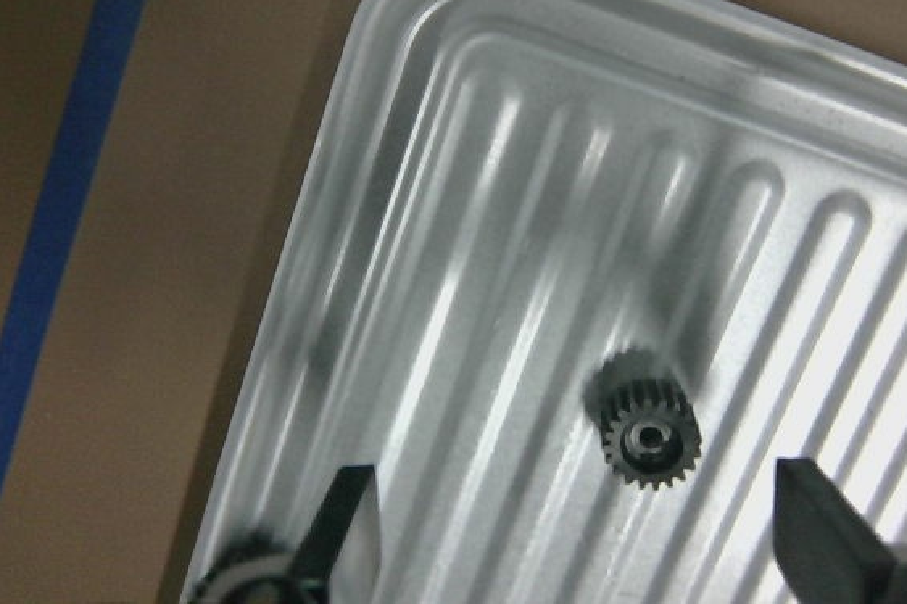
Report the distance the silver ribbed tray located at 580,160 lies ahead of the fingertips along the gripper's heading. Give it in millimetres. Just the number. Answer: 9
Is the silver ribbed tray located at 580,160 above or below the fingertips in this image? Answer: above
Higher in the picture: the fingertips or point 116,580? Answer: the fingertips
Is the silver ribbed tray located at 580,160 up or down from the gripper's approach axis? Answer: up
